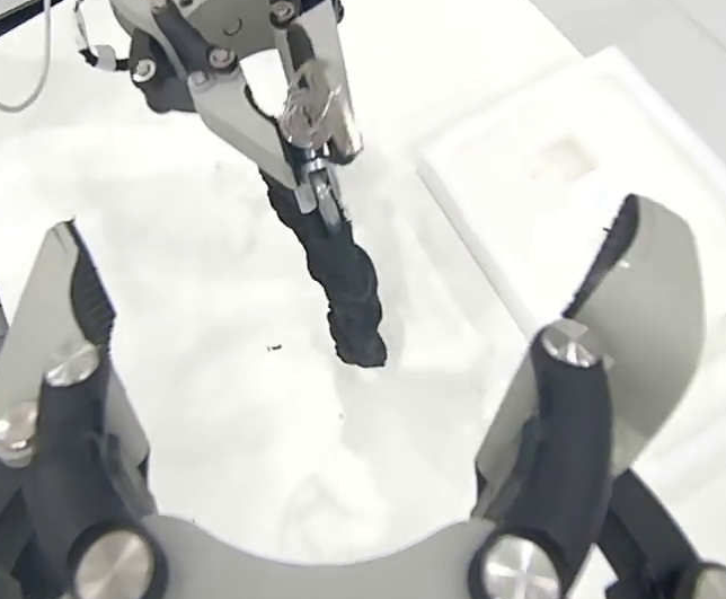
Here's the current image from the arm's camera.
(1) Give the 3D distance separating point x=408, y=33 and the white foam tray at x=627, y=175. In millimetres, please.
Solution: About 252 millimetres.
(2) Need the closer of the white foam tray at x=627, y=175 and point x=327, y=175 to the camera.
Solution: Point x=327, y=175.
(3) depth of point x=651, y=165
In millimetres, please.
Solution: About 439 millimetres.
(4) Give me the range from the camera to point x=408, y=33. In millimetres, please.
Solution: About 513 millimetres.
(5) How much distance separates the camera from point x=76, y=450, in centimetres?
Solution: About 7.6 centimetres.
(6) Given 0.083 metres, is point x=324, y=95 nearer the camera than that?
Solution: No.
